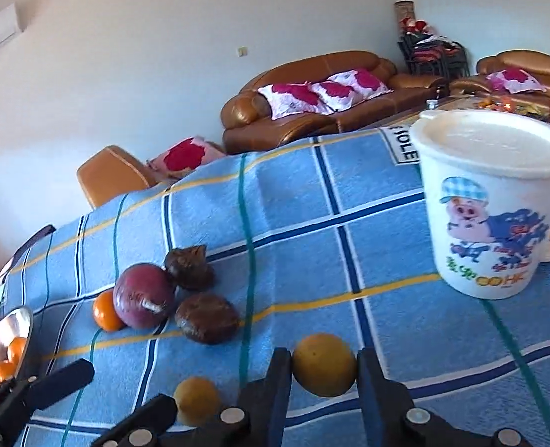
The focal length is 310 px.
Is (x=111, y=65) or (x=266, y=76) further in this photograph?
(x=266, y=76)

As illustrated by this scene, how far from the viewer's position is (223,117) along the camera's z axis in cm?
255.1

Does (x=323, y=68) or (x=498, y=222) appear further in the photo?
(x=323, y=68)

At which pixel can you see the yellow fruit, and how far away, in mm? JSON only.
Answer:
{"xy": [324, 370], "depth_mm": 104}

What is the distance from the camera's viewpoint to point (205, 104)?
2.508 meters

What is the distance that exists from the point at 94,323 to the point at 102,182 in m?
1.153

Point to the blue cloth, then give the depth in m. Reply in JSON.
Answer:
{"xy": [468, 384], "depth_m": 0.112}

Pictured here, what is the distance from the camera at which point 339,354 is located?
0.107 meters

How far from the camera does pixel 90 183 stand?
3.991 ft

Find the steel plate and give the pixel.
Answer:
(21, 327)

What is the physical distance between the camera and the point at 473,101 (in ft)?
5.210

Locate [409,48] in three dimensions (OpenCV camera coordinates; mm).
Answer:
(1520, -2273, 3109)

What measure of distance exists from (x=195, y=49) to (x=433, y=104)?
77.59 inches

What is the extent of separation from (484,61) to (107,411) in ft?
13.085

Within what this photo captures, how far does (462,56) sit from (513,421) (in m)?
4.140

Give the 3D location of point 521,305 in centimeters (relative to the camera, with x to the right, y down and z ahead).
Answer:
(14.7, 4.3, 13.5)

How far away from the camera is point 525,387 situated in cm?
9.5

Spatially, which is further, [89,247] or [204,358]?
[89,247]

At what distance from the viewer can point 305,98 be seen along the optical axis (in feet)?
7.348

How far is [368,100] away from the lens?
2.408 meters
